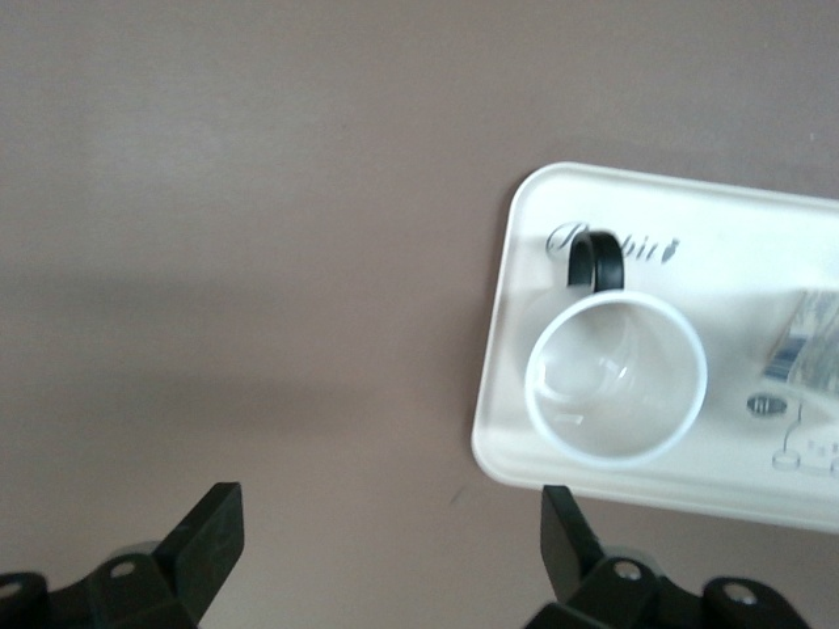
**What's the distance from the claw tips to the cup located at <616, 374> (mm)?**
Roughly 231 mm.

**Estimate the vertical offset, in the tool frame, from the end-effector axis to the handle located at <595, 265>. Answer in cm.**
The TCP, moving up or down in the gripper frame to center on the handle located at <595, 265>, needs to go 8.2 cm up.

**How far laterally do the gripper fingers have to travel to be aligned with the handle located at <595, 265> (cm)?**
For the handle located at <595, 265>: 9.9 cm to the right.

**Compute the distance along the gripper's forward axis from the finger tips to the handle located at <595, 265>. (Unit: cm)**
Around 10.7 cm forward.

